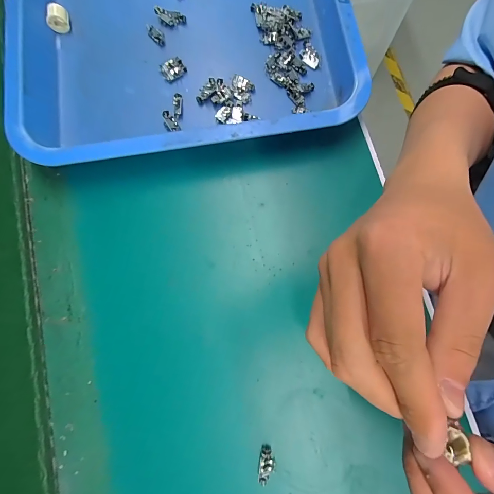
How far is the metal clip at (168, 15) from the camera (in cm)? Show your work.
Edge pixels: (154, 12), (186, 20)
Actual size ≈ 3.6 cm
Size in pixels = √((186 - 154)² + (20 - 12)²) = 33 px
Focal length ≈ 310 px
Distance from the camera = focal length · actual size / size in pixels = 310 · 3.6 / 33 = 33.8 cm
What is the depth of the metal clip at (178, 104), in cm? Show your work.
Edge pixels: (177, 93), (177, 119)
Actual size ≈ 2.7 cm
Size in pixels = 119 - 93 = 26 px
Distance from the camera = focal length · actual size / size in pixels = 310 · 2.7 / 26 = 32.2 cm
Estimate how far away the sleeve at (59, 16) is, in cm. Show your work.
Edge pixels: (58, 3), (58, 34)
Actual size ≈ 3.3 cm
Size in pixels = 34 - 3 = 31 px
Distance from the camera = focal length · actual size / size in pixels = 310 · 3.3 / 31 = 33.0 cm
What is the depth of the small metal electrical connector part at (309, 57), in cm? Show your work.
Edge pixels: (302, 49), (318, 67)
Actual size ≈ 2.7 cm
Size in pixels = √((318 - 302)² + (67 - 49)²) = 24 px
Distance from the camera = focal length · actual size / size in pixels = 310 · 2.7 / 24 = 34.9 cm
